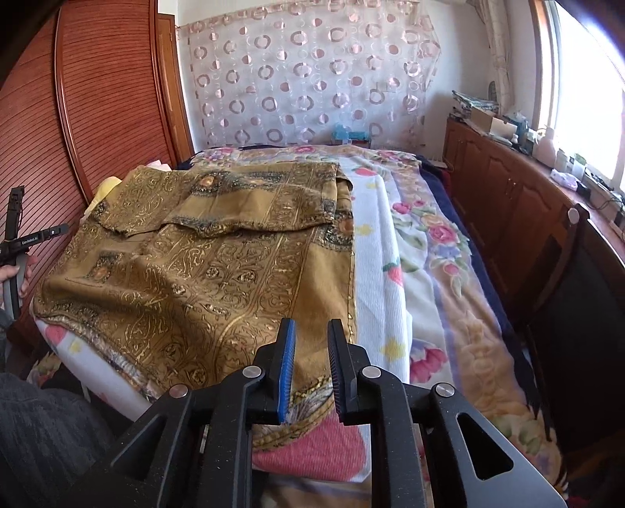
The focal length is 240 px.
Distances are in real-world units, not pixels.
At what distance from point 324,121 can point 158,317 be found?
81.93 inches

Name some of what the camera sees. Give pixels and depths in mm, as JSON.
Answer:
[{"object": "low wooden cabinet", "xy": [504, 184], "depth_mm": 941}, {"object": "floral blanket", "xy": [443, 236], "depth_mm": 704}, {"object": "bed", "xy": [438, 270], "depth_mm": 590}]

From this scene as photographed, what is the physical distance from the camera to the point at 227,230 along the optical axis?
294mm

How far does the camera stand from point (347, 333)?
0.620ft

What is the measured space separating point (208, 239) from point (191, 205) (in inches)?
4.11

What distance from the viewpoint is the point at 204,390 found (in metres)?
0.07

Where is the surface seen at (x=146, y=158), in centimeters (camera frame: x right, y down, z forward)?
(-92.0, -60.2, 101.9)

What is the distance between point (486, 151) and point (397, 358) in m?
1.57

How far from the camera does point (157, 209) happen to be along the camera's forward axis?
38.6 cm

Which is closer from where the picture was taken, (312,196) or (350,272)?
(350,272)

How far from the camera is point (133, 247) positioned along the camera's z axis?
30.5 centimetres

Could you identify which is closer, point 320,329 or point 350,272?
point 320,329

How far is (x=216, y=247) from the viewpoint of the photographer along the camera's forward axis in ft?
0.93

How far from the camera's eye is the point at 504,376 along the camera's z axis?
0.35 metres

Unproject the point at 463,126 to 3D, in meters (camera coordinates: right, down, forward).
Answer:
(1.147, -1.054, 1.316)

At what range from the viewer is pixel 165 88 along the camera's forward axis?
3.151 ft

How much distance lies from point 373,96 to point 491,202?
1253 mm
